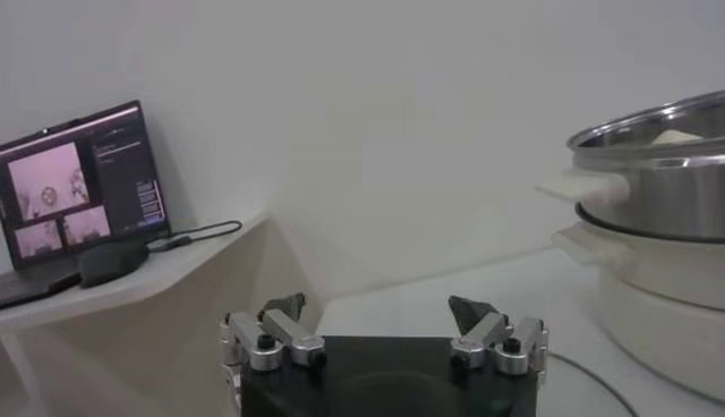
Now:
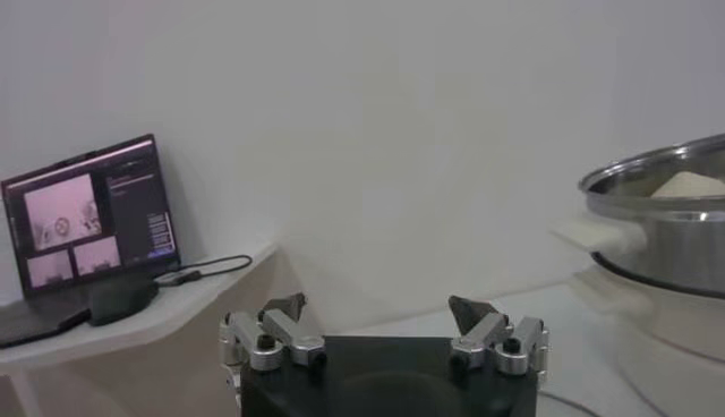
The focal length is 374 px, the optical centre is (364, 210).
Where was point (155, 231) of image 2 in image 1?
[144, 200]
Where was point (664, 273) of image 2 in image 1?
[645, 222]
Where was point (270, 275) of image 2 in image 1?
[261, 242]
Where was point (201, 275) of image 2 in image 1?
[191, 240]
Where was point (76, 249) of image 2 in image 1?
[64, 219]
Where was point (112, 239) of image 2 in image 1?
[101, 208]
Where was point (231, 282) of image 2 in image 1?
[222, 246]
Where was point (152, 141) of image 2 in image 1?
[138, 107]
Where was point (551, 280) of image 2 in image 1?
[539, 244]
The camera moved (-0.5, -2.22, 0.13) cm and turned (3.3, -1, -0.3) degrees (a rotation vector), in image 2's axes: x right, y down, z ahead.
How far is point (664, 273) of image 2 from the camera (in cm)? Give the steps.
Match in image 1: (645, 222)
Lens distortion: small
Corrected for the turn = (645, 222) rotated by (-3.3, 1, 0.3) degrees = (656, 245)
Disparity in y = 245 - 273 = -28 px
Pixels from centre = 245 - 210 = 35 px
Depth = (focal length * move down - pixels from centre * move ahead) / disparity = (374 * (-2.22) - 35 * 0.13) / (-28) = (-830.28 - 4.55) / (-28) = -834.83 / (-28) = 29.8 cm
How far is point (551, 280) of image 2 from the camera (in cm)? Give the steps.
Match in image 1: (539, 244)
Lens distortion: small
Corrected for the turn = (539, 244) rotated by (-3.3, 1, 0.3) degrees = (548, 267)
Disparity in y = 267 - 280 = -13 px
Pixels from centre = 267 - 210 = 57 px
Depth = (focal length * move down - pixels from centre * move ahead) / disparity = (374 * (-2.22) - 57 * 0.13) / (-13) = (-830.28 - 7.41) / (-13) = -837.69 / (-13) = 64.4 cm
